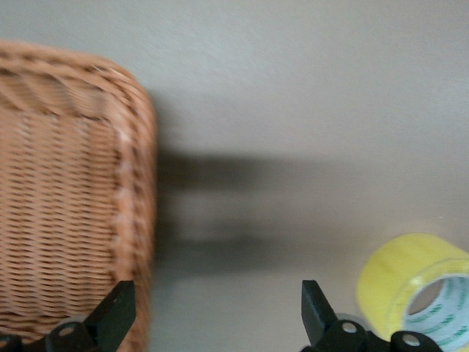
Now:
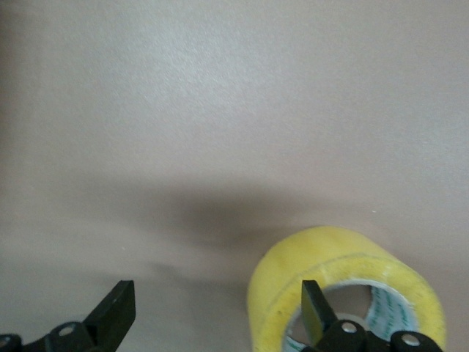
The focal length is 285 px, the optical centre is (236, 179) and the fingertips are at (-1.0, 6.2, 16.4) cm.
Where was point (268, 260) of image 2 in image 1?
[372, 266]
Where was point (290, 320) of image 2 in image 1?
[406, 307]
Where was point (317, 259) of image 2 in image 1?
[420, 265]
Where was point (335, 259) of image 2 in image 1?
[432, 265]
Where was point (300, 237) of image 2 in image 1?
[394, 247]
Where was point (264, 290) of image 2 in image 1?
[380, 289]
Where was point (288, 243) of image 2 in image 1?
[386, 253]
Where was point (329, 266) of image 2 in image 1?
[429, 270]
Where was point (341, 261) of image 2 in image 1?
[436, 265]
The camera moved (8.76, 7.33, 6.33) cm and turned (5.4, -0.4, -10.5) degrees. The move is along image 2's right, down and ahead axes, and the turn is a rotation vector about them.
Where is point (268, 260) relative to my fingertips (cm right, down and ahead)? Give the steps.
Same point in image 1: (372, 266)
Lens distortion: small
Corrected for the turn = (372, 266) rotated by (-5.4, 0.4, 10.5) degrees = (358, 321)
Parallax in x = 358 - 268 = 90 px
Pixels from centre = 358 - 236 = 122 px
Depth = (focal length × move right - pixels from centre × move ahead) / parallax = (285 × 8.76 - 122 × 6.33) / 90 = (2496.6 - 772.26) / 90 = 1724.34 / 90 = 19.2 cm
Right of the camera = (x - centre x) × depth / focal length = (268 - 236) × 19.2 / 285 = 2.2 cm
Down from the camera = (y - centre y) × depth / focal length = (260 - 179) × 19.2 / 285 = 5.5 cm
Offset = (right, down, depth) - fingertips = (2.2, 5.5, 19.2) - (-1.0, 6.2, 16.4) = (3.2, -0.7, 2.8) cm
If I closed now, would that point be between the fingertips? no
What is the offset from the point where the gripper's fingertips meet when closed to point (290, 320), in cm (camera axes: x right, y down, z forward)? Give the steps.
Same point in image 1: (406, 307)
Lens distortion: small
Corrected for the turn = (406, 307) rotated by (-5.4, 0.4, 10.5) degrees = (388, 373)
Parallax in x = 388 - 290 = 98 px
Pixels from centre = 388 - 236 = 152 px
Depth = (focal length × move right - pixels from centre × move ahead) / parallax = (285 × 8.76 - 152 × 6.33) / 98 = (2496.6 - 962.16) / 98 = 1534.44 / 98 = 15.7 cm
Right of the camera = (x - centre x) × depth / focal length = (290 - 236) × 15.7 / 285 = 3.0 cm
Down from the camera = (y - centre y) × depth / focal length = (320 - 179) × 15.7 / 285 = 7.8 cm
Offset = (right, down, depth) - fingertips = (3.0, 7.8, 15.7) - (-1.0, 6.2, 16.4) = (4.0, 1.6, -0.7) cm
If I closed now, would that point be between the fingertips? maybe
